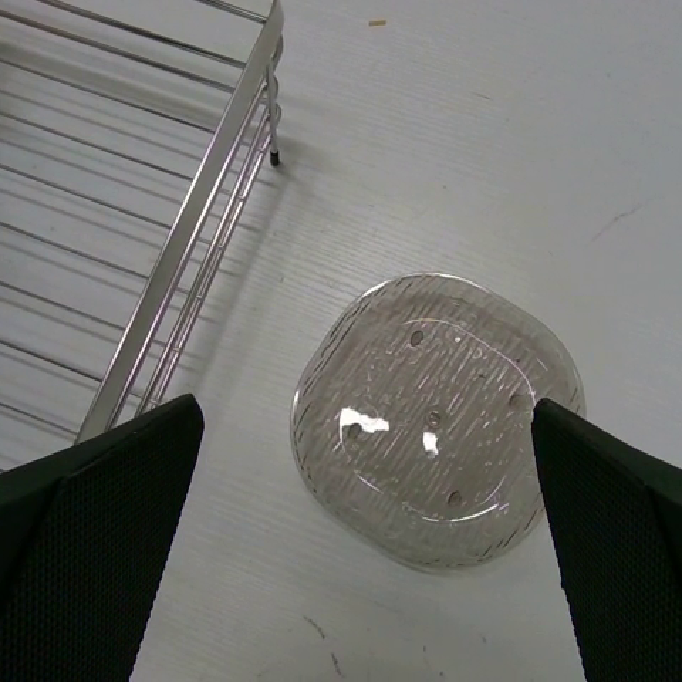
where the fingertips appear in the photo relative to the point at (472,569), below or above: Above.
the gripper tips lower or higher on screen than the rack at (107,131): Lower.
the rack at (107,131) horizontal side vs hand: Left.
